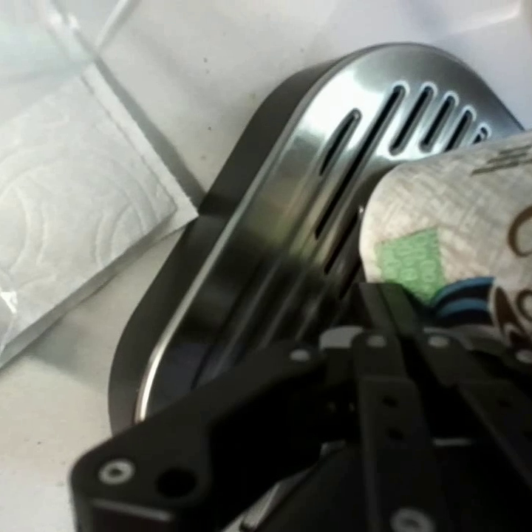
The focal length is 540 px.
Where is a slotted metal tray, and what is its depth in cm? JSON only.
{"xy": [390, 106], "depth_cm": 18.7}
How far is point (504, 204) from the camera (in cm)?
12.6
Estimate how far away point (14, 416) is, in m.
0.178
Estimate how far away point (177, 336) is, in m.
0.160
